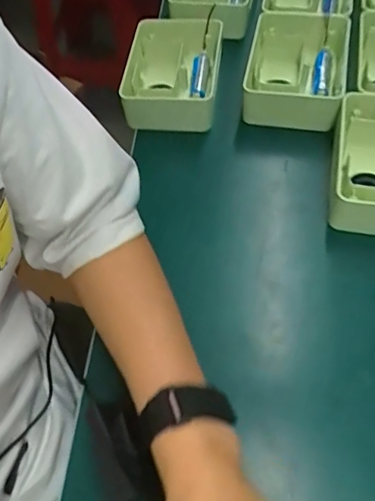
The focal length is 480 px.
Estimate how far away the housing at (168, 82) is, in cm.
58.4
